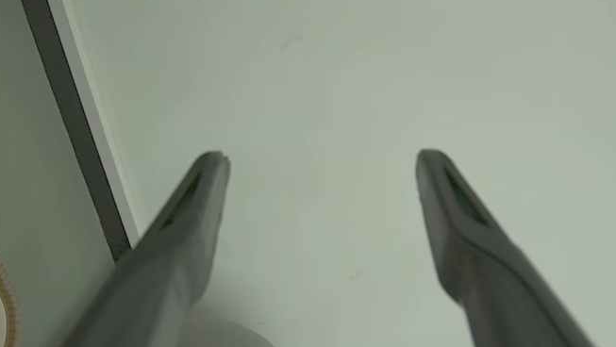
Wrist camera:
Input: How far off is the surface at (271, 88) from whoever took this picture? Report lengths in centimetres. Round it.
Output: 65
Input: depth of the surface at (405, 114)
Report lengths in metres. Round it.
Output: 0.64
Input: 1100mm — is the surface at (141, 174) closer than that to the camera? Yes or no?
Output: Yes.
